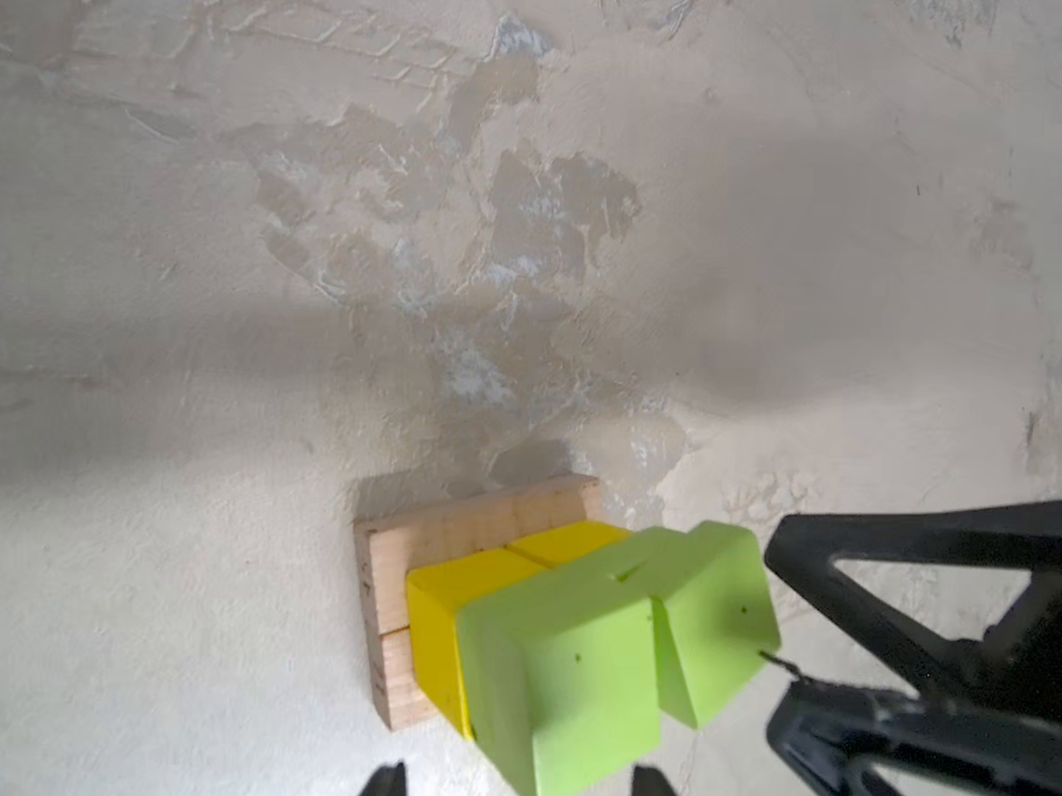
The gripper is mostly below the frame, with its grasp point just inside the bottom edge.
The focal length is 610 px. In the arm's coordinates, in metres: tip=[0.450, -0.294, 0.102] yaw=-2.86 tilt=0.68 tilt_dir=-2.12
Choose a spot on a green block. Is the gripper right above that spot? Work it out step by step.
Green block: at (707, 582)
Where the gripper would land: (372, 606)
Gap right in the image ≈ 0.053 m
Gap up in the image ≈ 0.014 m
Image right, in the arm's axes = (cos(yaw), sin(yaw)) = (cos(-2.86), sin(-2.86)) = (-0.961, -0.278)
Image up, in the arm's axes = (-sin(yaw), cos(yaw)) = (0.278, -0.961)
Move = gap right × image right + gap up × image up = 0.053 × (-0.961, -0.278) + 0.014 × (0.278, -0.961) = (-0.047, -0.028) m
New position = tip + move = (0.450, -0.294) + (-0.047, -0.028) = (0.403, -0.322) m
Distance to move = √((-0.047)² + (-0.028)²) = 0.055 m
Lined up (within 0.02 m)? 0.055 ≥ 0.02, so no
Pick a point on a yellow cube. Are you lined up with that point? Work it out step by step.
Yellow cube: at (449, 585)
Where the gripper would land: (372, 606)
Gap right in the image ≈ 0.014 m
Gap up in the image ≈ 0.008 m
Image right, in the arm's axes = (cos(yaw), sin(yaw)) = (cos(-2.86), sin(-2.86)) = (-0.961, -0.278)
Image up, in the arm's axes = (-sin(yaw), cos(yaw)) = (0.278, -0.961)
Move = gap right × image right + gap up × image up = 0.014 × (-0.961, -0.278) + 0.008 × (0.278, -0.961) = (-0.011, -0.012) m
New position = tip + move = (0.450, -0.294) + (-0.011, -0.012) = (0.439, -0.306) m
Distance to move = √((-0.011)² + (-0.012)²) = 0.016 m
Lined up (within 0.02 m)? 0.016 < 0.02, so yes
